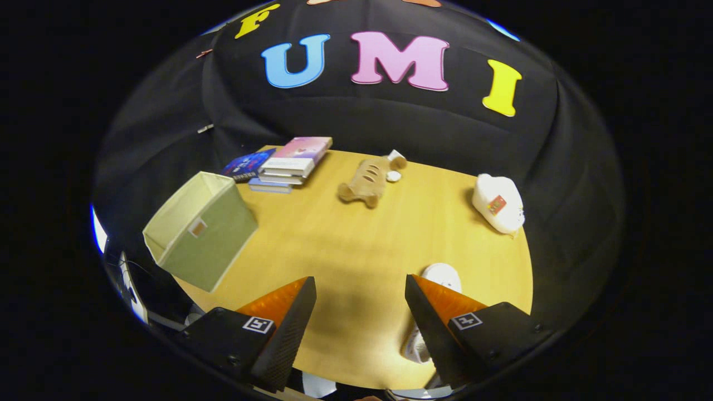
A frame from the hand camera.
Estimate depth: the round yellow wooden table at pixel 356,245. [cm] 39.2
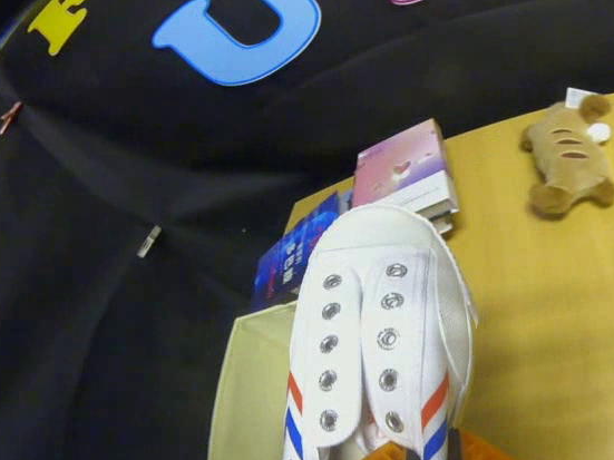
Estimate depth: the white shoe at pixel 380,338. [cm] 13.3
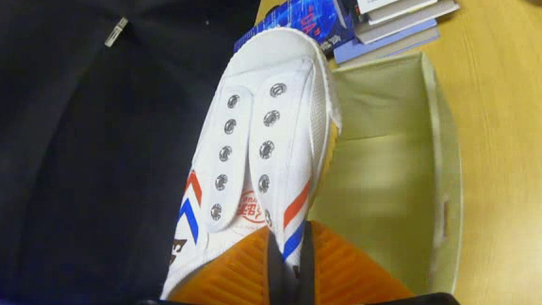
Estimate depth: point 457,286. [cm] 26.7
